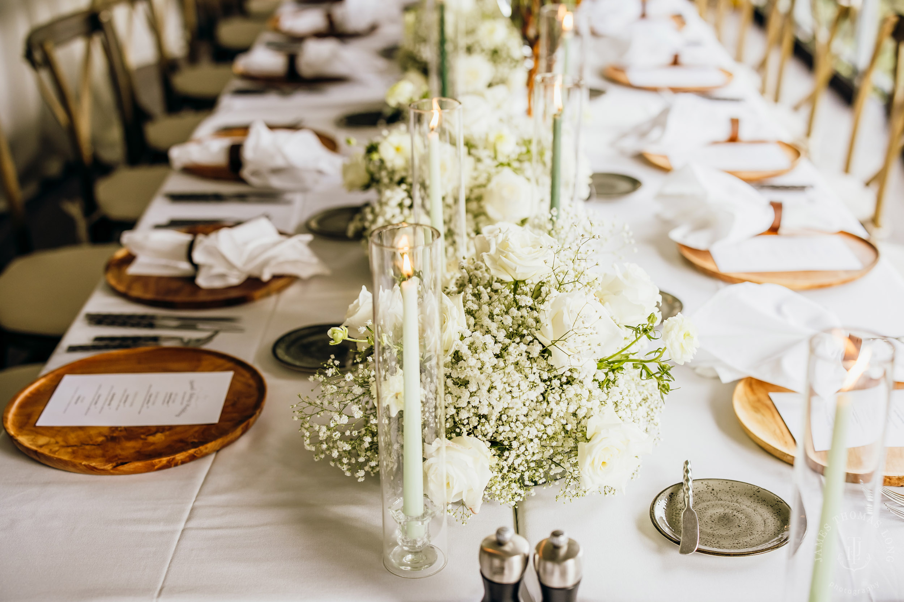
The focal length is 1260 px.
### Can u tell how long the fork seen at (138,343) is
0.7 feet

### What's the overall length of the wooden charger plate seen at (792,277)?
0.9 feet

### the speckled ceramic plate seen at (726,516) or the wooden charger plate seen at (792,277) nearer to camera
the speckled ceramic plate

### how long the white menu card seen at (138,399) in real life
0.8 feet

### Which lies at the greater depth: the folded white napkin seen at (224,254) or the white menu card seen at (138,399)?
the folded white napkin

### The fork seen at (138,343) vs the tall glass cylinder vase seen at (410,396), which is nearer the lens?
the tall glass cylinder vase

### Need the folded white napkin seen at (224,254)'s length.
1.0 feet

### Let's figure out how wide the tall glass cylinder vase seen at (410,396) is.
0.2 feet

